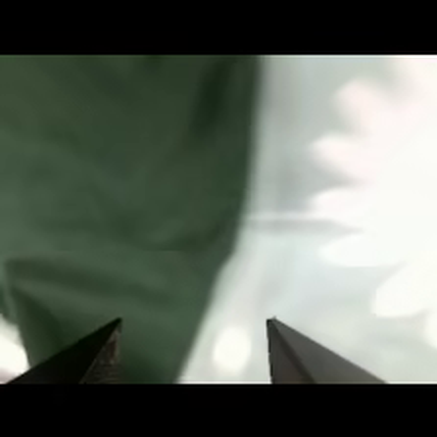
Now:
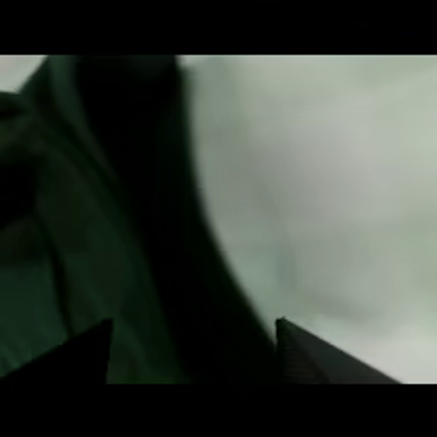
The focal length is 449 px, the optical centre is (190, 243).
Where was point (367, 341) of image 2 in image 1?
out of view
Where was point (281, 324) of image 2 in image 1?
on the gripper
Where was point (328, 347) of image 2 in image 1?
on the gripper
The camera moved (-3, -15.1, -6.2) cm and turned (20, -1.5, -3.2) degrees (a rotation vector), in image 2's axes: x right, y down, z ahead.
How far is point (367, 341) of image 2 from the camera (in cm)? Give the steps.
Match in image 1: out of view, so can't triangulate
Depth by eye: about 17.7 cm
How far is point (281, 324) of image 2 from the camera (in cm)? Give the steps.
Match in image 1: it moves with the camera, so can't triangulate
Depth by eye: about 19.0 cm
